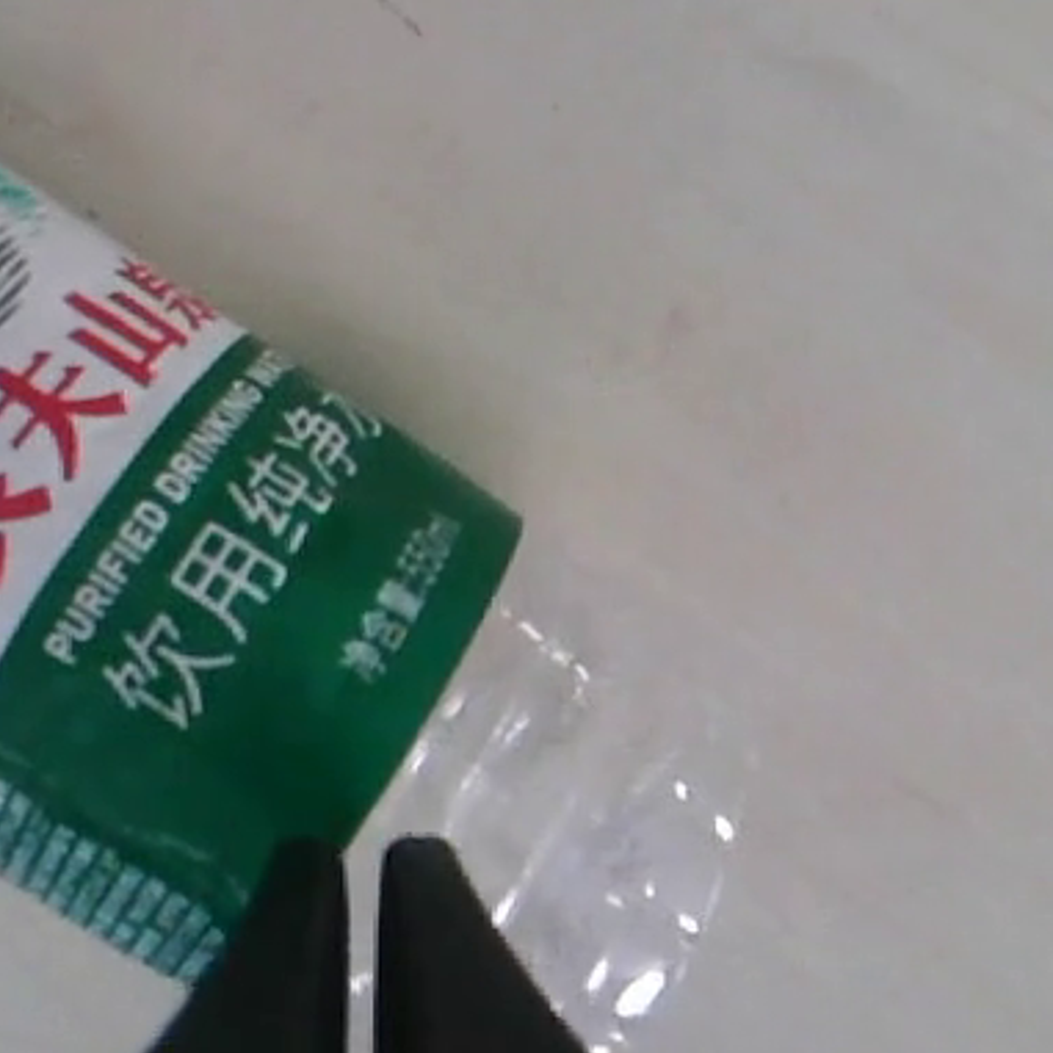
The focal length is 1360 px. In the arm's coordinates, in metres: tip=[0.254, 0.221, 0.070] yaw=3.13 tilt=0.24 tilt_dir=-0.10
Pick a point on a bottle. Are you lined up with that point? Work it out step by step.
Bottle: at (543, 778)
Going straight down, the gripper lands at: (483, 641)
Offset right in the picture ≈ 0.010 m
Offset up in the picture ≈ -0.020 m
Picture right, in the arm's axes = (cos(yaw), sin(yaw)) = (cos(3.13), sin(3.13)) = (-1.000, 0.012)
Picture up, in the arm's axes = (-sin(yaw), cos(yaw)) = (-0.012, -1.000)
Move = offset right × picture right + offset up × picture up = 0.010 × (-1.000, 0.012) + (-0.020) × (-0.012, -1.000) = (-0.010, 0.020) m
Goal = tip + move = (0.254, 0.221) + (-0.010, 0.020) = (0.244, 0.241) m
Length of the move = √((-0.010)² + 0.020²) = 0.022 m
Lined up (within 0.02 m)? 0.022 ≥ 0.02, so no
